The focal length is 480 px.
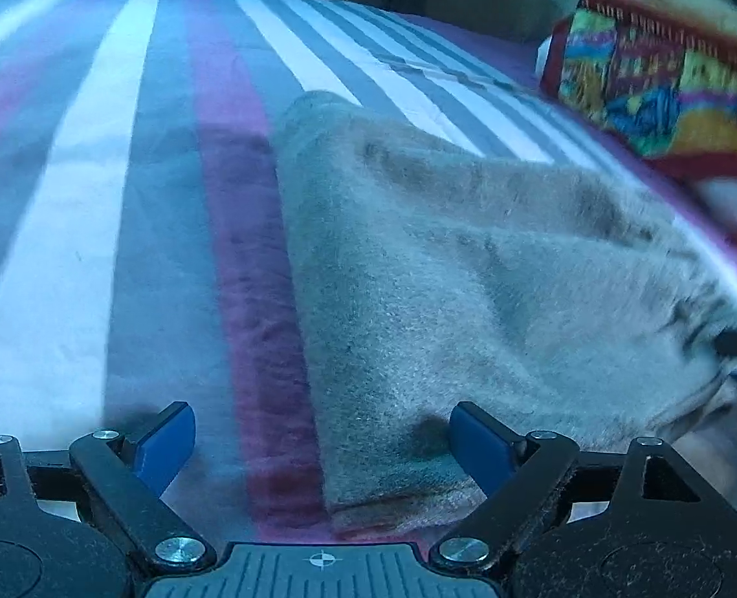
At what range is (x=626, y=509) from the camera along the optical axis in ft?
0.218

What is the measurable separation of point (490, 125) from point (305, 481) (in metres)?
0.455

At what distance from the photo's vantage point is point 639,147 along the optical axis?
707mm

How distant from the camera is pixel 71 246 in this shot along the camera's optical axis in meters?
0.180

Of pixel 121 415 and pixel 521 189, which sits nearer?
pixel 121 415

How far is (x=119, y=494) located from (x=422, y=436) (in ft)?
0.283

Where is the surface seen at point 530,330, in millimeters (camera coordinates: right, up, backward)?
(68, -13, -193)

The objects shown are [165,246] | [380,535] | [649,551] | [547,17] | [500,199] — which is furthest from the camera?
[547,17]

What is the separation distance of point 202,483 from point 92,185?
6.84 inches

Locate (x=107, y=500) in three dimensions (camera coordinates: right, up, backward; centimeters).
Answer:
(-4.3, -3.4, -6.8)

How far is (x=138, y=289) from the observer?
0.176 metres

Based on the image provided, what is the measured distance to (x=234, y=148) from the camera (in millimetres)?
286

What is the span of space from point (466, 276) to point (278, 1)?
0.875 meters

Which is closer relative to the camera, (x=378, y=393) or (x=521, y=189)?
(x=378, y=393)

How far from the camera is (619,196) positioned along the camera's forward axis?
291 mm

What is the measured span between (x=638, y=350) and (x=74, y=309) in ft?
0.814

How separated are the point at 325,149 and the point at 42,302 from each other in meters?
0.153

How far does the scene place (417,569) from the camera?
0.059m

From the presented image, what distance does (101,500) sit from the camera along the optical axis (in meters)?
0.068

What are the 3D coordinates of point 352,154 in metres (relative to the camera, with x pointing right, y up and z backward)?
(-0.008, 0.074, -0.240)

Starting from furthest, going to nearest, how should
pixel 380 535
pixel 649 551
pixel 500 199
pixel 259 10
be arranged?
1. pixel 259 10
2. pixel 500 199
3. pixel 380 535
4. pixel 649 551

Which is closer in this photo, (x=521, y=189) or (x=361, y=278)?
(x=361, y=278)

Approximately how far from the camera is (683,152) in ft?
2.081
